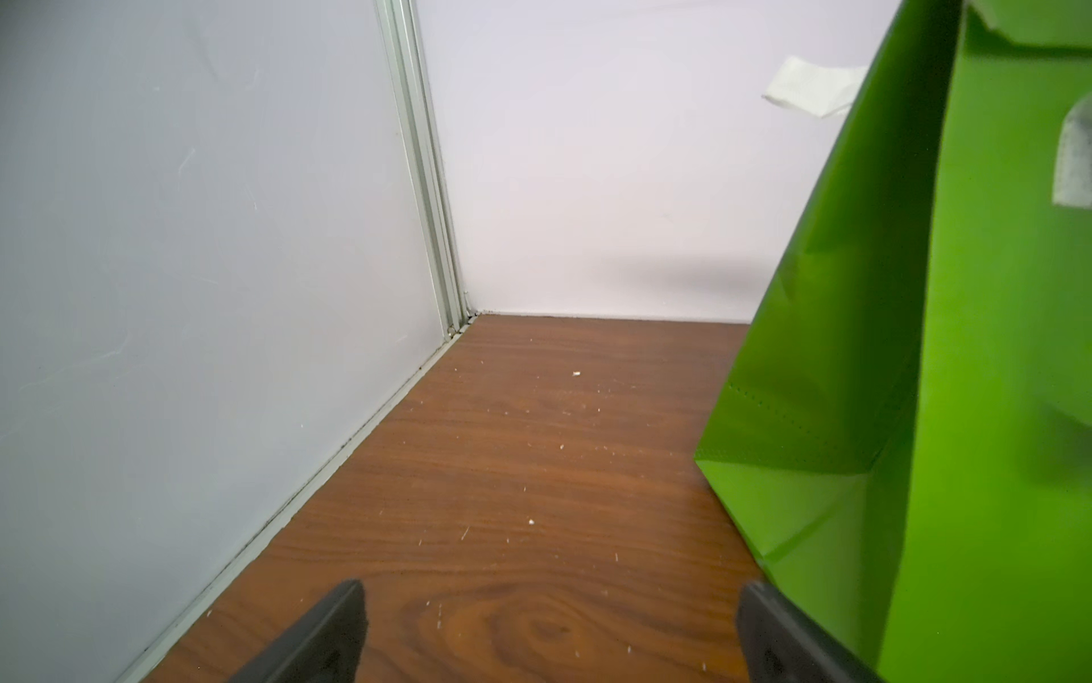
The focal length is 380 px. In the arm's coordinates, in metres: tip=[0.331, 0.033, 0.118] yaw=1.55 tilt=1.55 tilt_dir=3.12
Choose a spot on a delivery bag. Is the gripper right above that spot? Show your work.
Delivery bag: at (956, 366)
Going straight down, the gripper lands: below the picture
Gap right in the picture ≈ 0.114 m
Gap up in the picture ≈ 0.033 m
Picture right, in the arm's axes = (cos(yaw), sin(yaw)) = (cos(1.55), sin(1.55)) = (0.021, 1.000)
Picture up, in the arm's axes = (-sin(yaw), cos(yaw)) = (-1.000, 0.021)
Move = gap right * picture right + gap up * picture up = 0.114 * (0.021, 1.000) + 0.033 * (-1.000, 0.021) = (-0.031, 0.115) m
Target = tip + move = (0.331, 0.033) + (-0.031, 0.115) = (0.300, 0.148) m
Length of the move = sqrt((-0.031)^2 + 0.115^2) = 0.119 m
Lined up (within 0.02 m)? 0.119 >= 0.02, so no
